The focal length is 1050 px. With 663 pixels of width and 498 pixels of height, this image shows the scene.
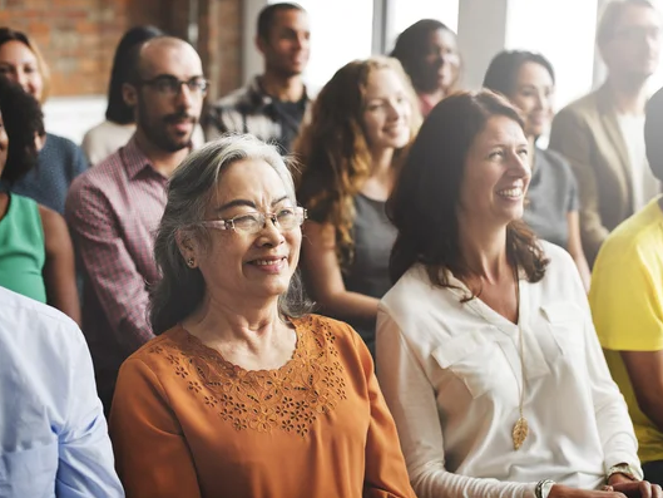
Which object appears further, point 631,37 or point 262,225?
point 631,37

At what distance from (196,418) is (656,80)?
2.57 m

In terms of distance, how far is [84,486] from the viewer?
1.55 metres

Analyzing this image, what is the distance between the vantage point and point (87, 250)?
280 centimetres

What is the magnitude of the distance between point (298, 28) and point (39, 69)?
3.64 feet

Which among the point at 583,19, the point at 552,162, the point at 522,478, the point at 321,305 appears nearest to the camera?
the point at 522,478

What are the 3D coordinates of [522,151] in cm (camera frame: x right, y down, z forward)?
(40, -20, 219)

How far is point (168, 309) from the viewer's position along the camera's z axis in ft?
6.05

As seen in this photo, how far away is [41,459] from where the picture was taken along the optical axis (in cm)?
149

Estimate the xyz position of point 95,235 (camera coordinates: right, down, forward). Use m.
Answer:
(-0.62, -0.04, 2.79)

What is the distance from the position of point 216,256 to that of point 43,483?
493mm

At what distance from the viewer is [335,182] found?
2.87 m

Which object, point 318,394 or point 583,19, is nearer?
point 318,394

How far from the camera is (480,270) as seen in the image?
7.19 feet

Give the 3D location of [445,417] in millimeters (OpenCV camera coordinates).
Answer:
(225, 332, 2077)

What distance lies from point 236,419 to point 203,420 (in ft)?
0.17

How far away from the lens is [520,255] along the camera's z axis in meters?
2.24

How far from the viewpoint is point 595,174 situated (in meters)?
3.44

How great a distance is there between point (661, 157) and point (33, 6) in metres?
4.45

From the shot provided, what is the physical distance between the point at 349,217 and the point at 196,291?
1.03 meters

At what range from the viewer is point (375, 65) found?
297cm

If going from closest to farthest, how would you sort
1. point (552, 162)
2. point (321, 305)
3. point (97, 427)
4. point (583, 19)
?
point (97, 427)
point (321, 305)
point (552, 162)
point (583, 19)

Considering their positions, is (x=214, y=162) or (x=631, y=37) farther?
(x=631, y=37)
